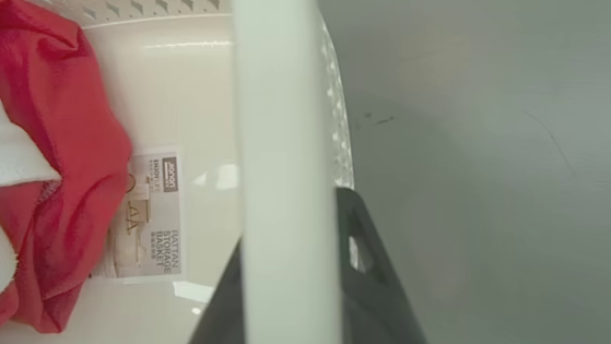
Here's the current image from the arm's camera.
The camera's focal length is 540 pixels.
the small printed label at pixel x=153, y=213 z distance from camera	0.237 m
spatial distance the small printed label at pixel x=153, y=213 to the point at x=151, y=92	0.053 m
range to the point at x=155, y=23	0.239 m
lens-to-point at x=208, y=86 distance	0.240 m
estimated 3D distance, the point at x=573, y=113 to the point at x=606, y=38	0.046 m
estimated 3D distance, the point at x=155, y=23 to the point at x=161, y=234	0.091 m
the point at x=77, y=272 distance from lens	0.221 m
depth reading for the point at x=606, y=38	0.309 m
